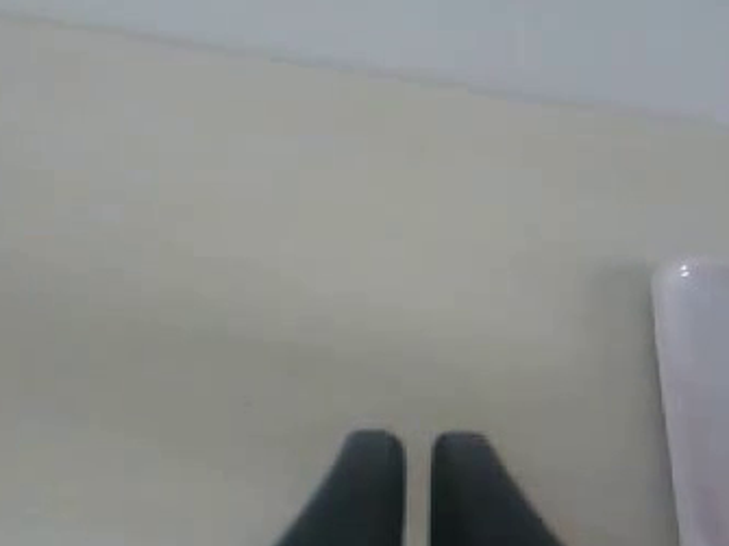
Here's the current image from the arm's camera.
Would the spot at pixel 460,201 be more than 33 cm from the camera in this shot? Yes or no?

yes

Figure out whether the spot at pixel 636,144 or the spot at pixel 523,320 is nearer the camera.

the spot at pixel 523,320

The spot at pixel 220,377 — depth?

41.9 cm

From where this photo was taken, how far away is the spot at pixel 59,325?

43.8 cm

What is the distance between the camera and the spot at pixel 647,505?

37.7 cm

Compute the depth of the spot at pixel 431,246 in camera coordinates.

51.0 cm

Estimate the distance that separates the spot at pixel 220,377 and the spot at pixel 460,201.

18.4 cm

